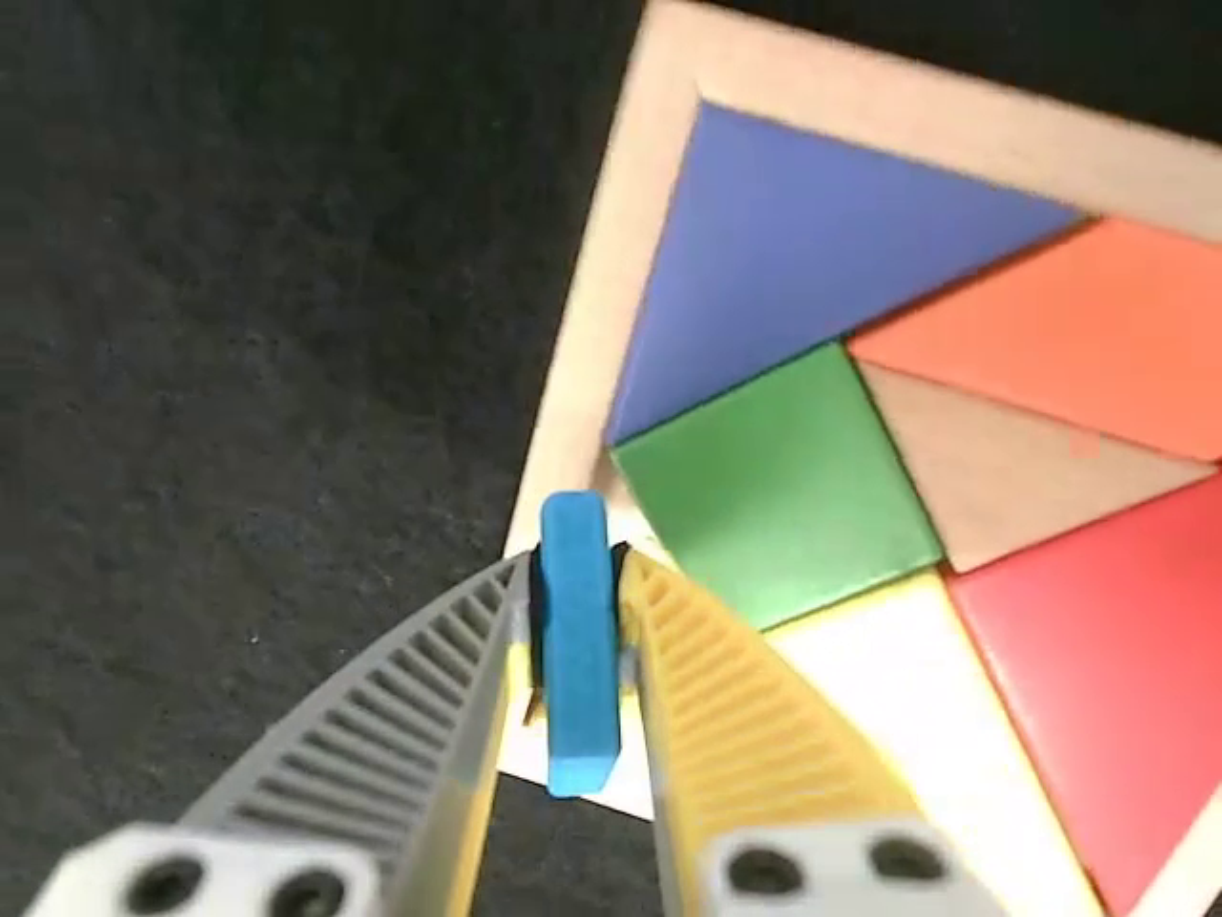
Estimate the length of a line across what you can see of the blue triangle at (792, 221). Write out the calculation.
Physical size ~ 3.0 cm
Edges: (741, 114), (845, 331)
Apparent size = sqrt((845 - 741)**2 + (331 - 114)**2) = 241 px
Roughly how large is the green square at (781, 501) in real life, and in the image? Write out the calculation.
Physical size ~ 3.4 cm
Edges: (673, 555), (892, 447)
Apparent size = sqrt((892 - 673)**2 + (555 - 447)**2) = 244 px
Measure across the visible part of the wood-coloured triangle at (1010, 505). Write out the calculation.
Physical size ~ 2.1 cm
Edges: (994, 559), (1038, 414)
Apparent size = sqrt((1038 - 994)**2 + (559 - 414)**2) = 152 px
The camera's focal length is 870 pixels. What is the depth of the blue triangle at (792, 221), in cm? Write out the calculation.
Distance = focal length * physical size / apparent size = 870 * 3.0 / 241 = 10.8 cm
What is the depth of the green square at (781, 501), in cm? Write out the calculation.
Distance = focal length * physical size / apparent size = 870 * 3.4 / 244 = 12.1 cm
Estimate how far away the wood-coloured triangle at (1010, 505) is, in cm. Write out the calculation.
Distance = focal length * physical size / apparent size = 870 * 2.1 / 152 = 12.0 cm
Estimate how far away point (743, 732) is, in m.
0.092
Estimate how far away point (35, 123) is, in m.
0.127
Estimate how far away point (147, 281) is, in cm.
13.2
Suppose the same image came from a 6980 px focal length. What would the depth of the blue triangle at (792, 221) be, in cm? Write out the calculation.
Distance = focal length * physical size / apparent size = 6980 * 3.0 / 241 = 86.9 cm
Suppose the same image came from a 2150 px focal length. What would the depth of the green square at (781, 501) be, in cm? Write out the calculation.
Distance = focal length * physical size / apparent size = 2150 * 3.4 / 244 = 30.0 cm
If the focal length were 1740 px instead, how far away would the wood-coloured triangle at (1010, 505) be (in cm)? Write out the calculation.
Distance = focal length * physical size / apparent size = 1740 * 2.1 / 152 = 24.0 cm
